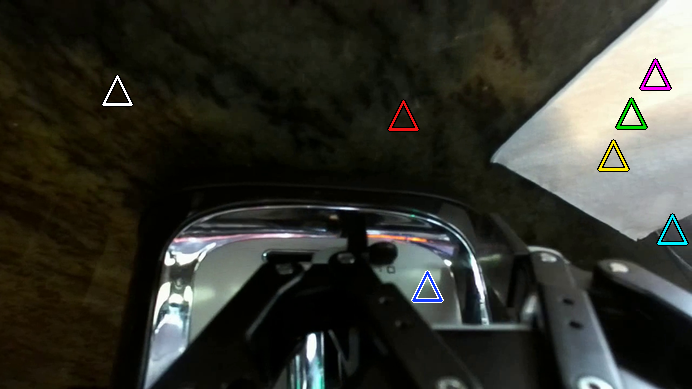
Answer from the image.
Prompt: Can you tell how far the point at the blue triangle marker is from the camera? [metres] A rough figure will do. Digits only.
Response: 0.17

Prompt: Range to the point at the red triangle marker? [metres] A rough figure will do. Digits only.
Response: 0.18

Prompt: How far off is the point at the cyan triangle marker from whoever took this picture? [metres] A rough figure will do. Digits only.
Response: 0.27

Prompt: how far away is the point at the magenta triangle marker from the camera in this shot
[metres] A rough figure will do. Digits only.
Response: 0.17

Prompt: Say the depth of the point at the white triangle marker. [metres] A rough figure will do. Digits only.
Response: 0.16

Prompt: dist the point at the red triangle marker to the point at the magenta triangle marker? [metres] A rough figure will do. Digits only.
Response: 0.11

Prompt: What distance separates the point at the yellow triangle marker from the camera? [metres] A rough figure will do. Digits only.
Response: 0.21

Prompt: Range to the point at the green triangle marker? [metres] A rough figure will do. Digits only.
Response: 0.19

